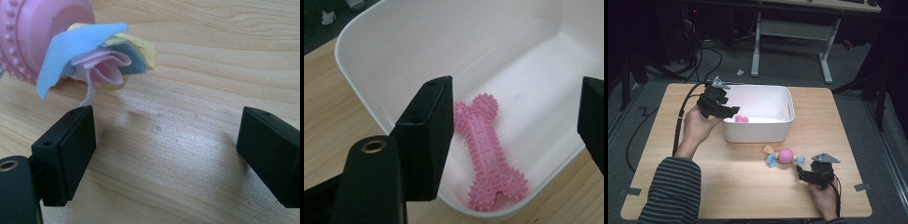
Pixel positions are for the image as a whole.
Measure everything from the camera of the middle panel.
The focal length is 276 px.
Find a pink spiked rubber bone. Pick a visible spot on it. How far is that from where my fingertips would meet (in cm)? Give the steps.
Where the fingertips would meet: at (513, 100), depth ≈ 11.4 cm
Pink spiked rubber bone: at (490, 160), depth ≈ 26.8 cm
Ahead = object depth − fingertip depth = 26.8 − 11.4 = 15.4 cm
Right of the fingertips ≈ -0.9 cm
Down from the fingertips ≈ 6.8 cm
Straight-line distance = √(ahead² + right² + down²) = √(15.4² + (-0.9)² + 6.8²) = 16.9 cm
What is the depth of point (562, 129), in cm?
31.0
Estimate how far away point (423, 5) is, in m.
0.249
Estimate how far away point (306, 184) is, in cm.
28.9
